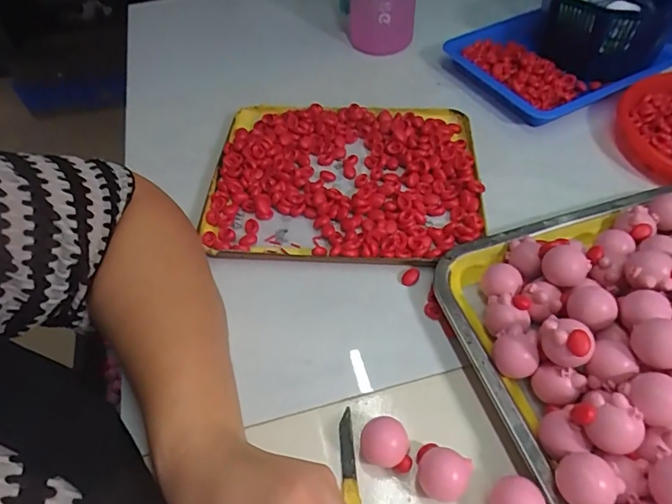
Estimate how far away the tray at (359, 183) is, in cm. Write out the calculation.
Edge pixels: (213, 176), (484, 189)
True size ≈ 25.9 cm
Size in the image = √((484 - 213)² + (189 - 176)²) = 271 px
Focal length ≈ 470 px
Depth = focal length · true size / size in the image = 470 · 25.9 / 271 = 44.9 cm
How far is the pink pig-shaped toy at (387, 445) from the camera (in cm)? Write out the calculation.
Edge pixels: (385, 415), (385, 468)
True size ≈ 3.3 cm
Size in the image = 468 - 415 = 53 px
Depth = focal length · true size / size in the image = 470 · 3.3 / 53 = 29.3 cm
